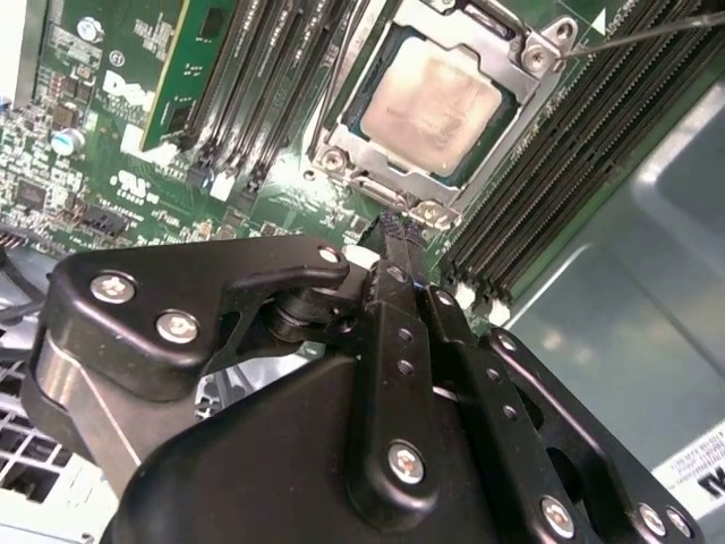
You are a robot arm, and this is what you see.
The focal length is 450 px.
Query: If I'm looking through this camera, how far away is the thin metal locking lever located at (x=646, y=35)? (Unit: m)
Result: Depth: 0.151 m.
Query: If I'm looking through this camera, how far away is the green memory module located at (x=187, y=69)? (Unit: m)
Result: Depth: 0.145 m.
Query: If I'm looking through this camera, how far away is the cpu cover located at (x=514, y=78)? (Unit: m)
Result: Depth: 0.162 m.
Query: If I'm looking through this camera, how far away is pixel (x=457, y=86)? (Unit: m)
Result: Depth: 0.163 m.
Query: If I'm looking through this camera, how far away is pixel (x=380, y=22)? (Unit: m)
Result: Depth: 0.157 m.
Query: If I'm looking through this camera, how far away is pixel (x=110, y=368)? (Unit: m)
Result: Depth: 0.066 m.
Query: Check: pixel (x=506, y=506) nearer than 0.045 m to camera?
Result: no
